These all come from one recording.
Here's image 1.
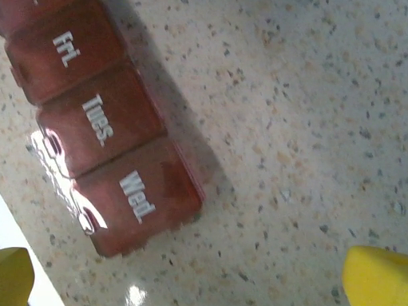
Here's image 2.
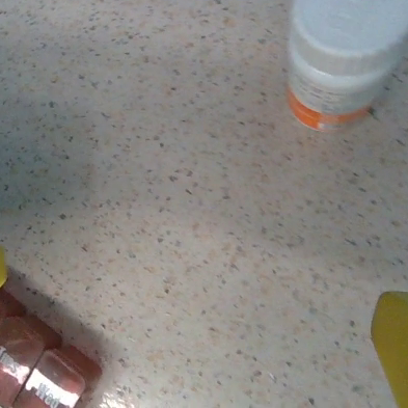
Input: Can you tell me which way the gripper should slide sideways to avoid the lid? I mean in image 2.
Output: Left.
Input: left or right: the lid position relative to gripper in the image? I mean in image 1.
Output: Left.
